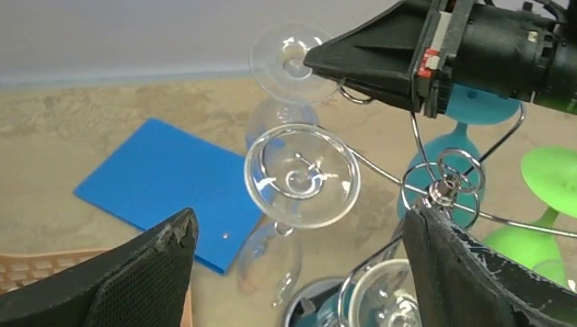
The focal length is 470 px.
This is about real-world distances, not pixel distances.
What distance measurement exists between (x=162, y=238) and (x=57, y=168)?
1.967 feet

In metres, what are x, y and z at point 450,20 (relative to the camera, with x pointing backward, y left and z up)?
(-0.278, -0.100, 0.088)

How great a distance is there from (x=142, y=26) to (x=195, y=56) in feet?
0.327

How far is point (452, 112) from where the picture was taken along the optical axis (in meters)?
0.338

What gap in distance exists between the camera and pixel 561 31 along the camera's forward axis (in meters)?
0.269

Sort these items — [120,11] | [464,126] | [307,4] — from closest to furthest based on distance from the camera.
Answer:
[464,126] < [120,11] < [307,4]

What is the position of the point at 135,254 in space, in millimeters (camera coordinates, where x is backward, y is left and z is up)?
(-109, 33, -20)

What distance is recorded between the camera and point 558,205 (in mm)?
306

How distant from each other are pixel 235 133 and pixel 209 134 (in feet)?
0.129

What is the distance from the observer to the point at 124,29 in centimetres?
71.2

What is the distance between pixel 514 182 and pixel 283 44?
58.2 centimetres

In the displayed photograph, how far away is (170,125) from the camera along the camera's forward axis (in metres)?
0.717

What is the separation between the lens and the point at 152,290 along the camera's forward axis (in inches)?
4.54

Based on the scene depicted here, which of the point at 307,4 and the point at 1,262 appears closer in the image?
the point at 1,262

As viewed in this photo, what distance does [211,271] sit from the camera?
0.601m

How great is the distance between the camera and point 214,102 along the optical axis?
765 mm

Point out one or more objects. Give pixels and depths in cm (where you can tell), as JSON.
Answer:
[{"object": "blue sheet", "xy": [168, 188], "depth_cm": 65.2}, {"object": "green glass", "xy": [573, 182]}, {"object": "clear glass", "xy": [301, 177]}, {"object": "teal glass", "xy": [480, 105]}, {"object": "wine glass rack", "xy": [447, 184]}]

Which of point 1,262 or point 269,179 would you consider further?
point 1,262
